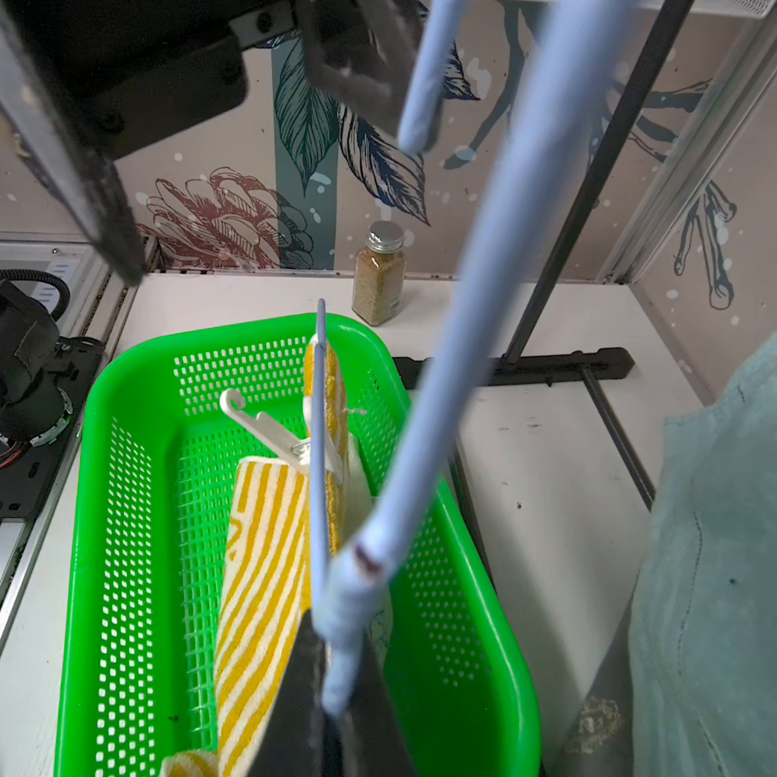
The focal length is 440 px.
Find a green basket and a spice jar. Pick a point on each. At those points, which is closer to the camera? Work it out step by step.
Green basket: at (162, 445), depth ~ 44.5 cm
Spice jar: at (380, 260), depth ~ 51.3 cm
Comparison: 44.5 < 51.3
Closer: green basket
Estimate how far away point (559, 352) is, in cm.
56.6
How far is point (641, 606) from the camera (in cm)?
28.2
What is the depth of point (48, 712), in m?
0.325
